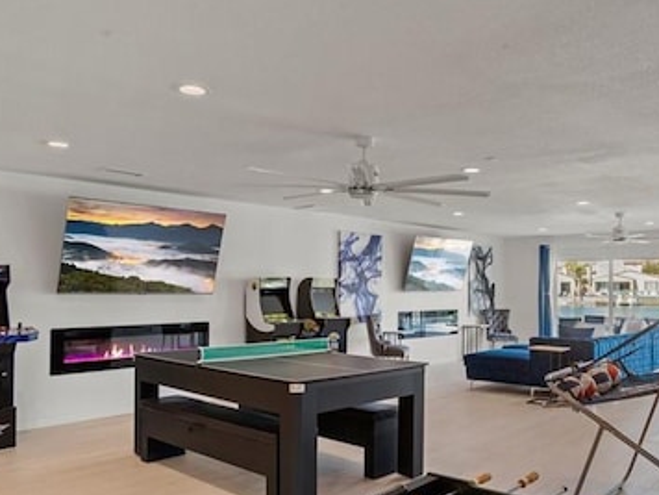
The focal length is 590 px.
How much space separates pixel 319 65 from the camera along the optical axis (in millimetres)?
3029

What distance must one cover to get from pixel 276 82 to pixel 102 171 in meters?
3.30

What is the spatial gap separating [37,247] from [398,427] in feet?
13.6

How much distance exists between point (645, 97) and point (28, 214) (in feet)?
18.5

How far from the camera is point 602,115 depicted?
359 centimetres

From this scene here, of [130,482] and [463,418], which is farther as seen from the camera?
[463,418]

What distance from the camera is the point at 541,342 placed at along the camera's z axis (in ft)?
25.5

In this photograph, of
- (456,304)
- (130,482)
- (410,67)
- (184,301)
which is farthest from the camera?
(456,304)

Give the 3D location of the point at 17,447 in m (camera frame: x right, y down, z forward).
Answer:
(-2.63, 1.74, 5.36)

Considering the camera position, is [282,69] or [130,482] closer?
[282,69]

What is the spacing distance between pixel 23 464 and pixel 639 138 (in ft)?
17.3

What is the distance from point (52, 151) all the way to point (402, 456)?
3696 mm

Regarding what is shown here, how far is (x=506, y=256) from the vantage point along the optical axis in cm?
1292

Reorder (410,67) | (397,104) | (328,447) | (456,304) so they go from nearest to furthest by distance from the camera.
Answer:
(410,67)
(397,104)
(328,447)
(456,304)

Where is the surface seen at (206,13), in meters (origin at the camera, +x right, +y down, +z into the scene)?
(-0.47, -0.92, 2.55)

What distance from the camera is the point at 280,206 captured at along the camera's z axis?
819 centimetres

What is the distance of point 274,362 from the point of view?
15.4ft

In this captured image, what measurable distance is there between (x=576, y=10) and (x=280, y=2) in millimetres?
1151

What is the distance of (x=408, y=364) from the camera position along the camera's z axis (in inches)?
167

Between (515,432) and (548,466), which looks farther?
(515,432)

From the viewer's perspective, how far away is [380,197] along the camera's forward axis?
6913mm

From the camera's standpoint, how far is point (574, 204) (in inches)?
292

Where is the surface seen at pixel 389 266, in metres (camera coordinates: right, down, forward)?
(1.06, 0.33, 9.97)
